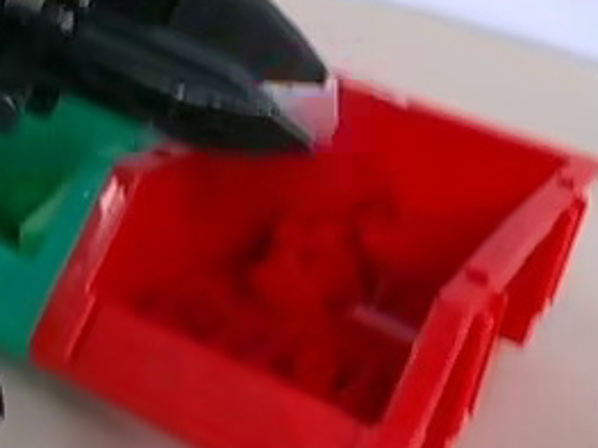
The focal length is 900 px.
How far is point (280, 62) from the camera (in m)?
0.287
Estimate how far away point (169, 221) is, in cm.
29.5
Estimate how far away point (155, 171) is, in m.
0.278
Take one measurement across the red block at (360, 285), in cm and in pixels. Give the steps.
Actual size ≈ 12.2 cm
Endpoints: (126, 164), (492, 354)
Size in the image = √((492 - 126)² + (354 - 164)²) = 412 px
